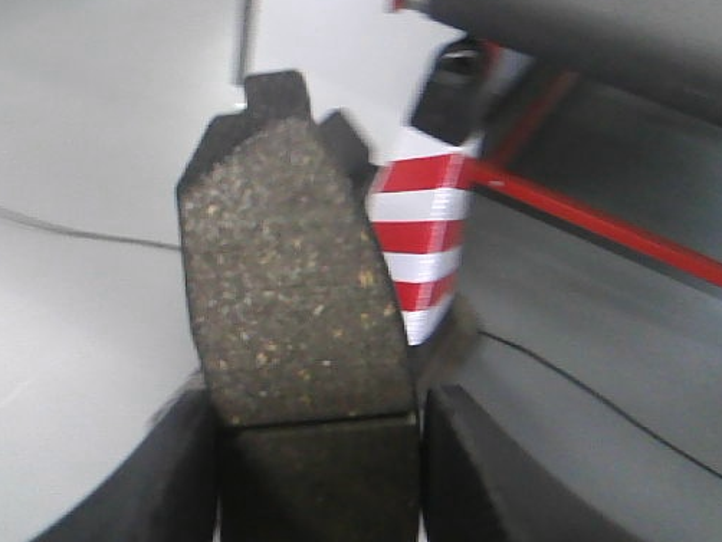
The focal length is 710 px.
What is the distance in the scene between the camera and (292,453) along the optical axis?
115mm

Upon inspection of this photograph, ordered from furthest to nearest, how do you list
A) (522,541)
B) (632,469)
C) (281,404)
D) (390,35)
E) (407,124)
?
(390,35), (632,469), (407,124), (281,404), (522,541)

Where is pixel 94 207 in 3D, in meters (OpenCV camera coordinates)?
(-0.632, -0.150, 1.646)

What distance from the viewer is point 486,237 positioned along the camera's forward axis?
1.85m

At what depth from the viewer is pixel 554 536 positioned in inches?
2.99

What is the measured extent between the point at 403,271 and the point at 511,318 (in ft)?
1.44

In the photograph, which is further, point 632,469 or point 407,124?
point 632,469

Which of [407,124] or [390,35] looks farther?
[390,35]

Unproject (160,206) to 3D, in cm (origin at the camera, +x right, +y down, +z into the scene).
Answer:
(-48.9, -15.8, 170.0)

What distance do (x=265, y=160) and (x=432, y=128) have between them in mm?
1057

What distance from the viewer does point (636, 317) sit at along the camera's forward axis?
1707 millimetres

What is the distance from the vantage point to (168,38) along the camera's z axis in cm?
234.4

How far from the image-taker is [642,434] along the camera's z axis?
1.46 meters

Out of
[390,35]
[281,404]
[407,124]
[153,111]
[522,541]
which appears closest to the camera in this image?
[522,541]

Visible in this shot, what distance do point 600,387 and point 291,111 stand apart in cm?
151.4

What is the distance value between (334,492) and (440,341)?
138.7 centimetres

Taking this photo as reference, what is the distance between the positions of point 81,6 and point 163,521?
272.8 centimetres

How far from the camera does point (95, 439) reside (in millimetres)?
1198

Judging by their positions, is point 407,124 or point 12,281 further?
point 12,281

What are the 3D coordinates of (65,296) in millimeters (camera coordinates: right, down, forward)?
(-604, 53, 1423)

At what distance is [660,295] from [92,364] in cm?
131.9

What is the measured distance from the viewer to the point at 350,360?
11.8cm

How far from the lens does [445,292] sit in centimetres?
143.4
